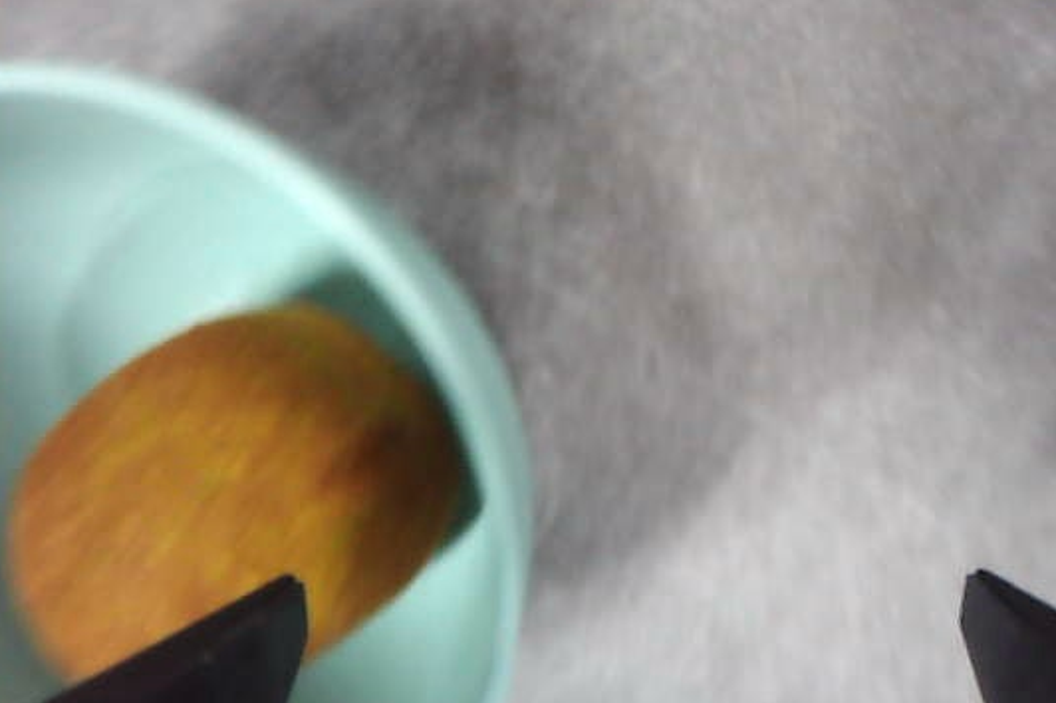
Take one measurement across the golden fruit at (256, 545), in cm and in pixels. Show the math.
True size ~ 5.1 cm
Opposite edges: (130, 364), (329, 649)
Apparent size = sqrt((329 - 130)**2 + (649 - 364)**2) = 348 px
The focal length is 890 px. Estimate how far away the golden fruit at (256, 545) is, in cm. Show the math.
Depth = focal length * true size / apparent size = 890 * 5.1 / 348 = 13.0 cm
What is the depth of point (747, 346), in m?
0.156
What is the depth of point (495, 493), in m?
0.115
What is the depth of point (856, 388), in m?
0.154
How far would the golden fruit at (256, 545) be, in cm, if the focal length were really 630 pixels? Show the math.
Depth = focal length * true size / apparent size = 630 * 5.1 / 348 = 9.2 cm
